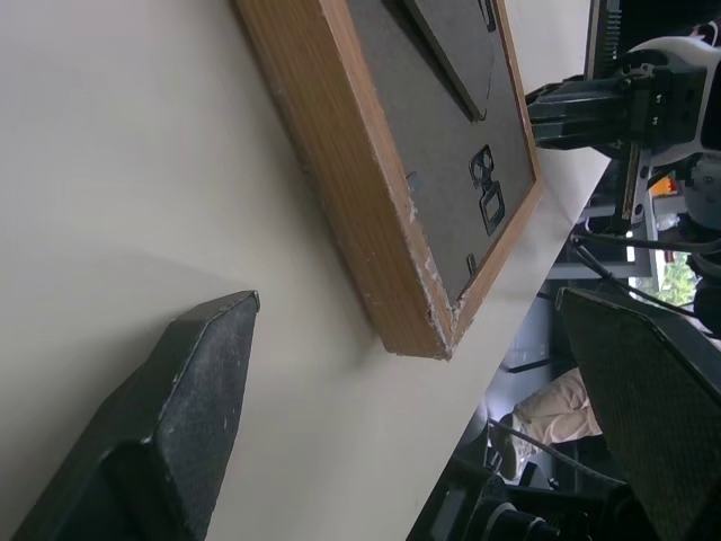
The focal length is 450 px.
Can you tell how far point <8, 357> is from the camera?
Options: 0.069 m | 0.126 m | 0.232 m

0.069 m

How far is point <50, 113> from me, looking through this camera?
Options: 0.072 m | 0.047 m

0.072 m

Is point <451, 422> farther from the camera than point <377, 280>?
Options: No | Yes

Yes

